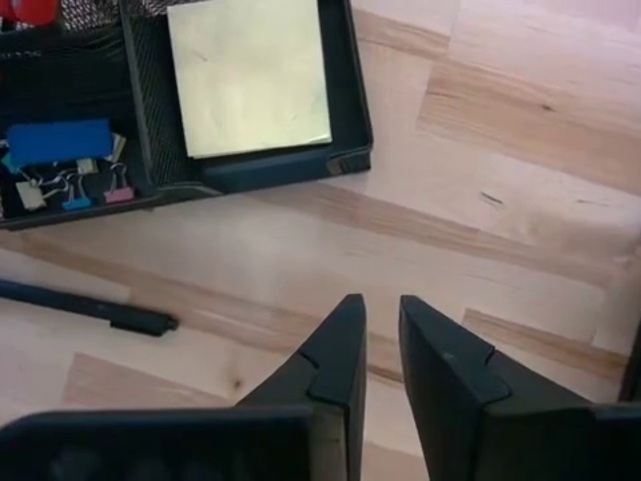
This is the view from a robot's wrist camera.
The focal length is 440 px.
Question: To line the hand up with the dark pen located at (x=128, y=318), how far left or right, and how far up or down? In meters, please.
Answer: 0.135 left, 0.072 down

Question: What's the forward offset of the dark pen located at (x=128, y=318) from the fingertips along the tool axis? In meters, please.
Answer: 0.117

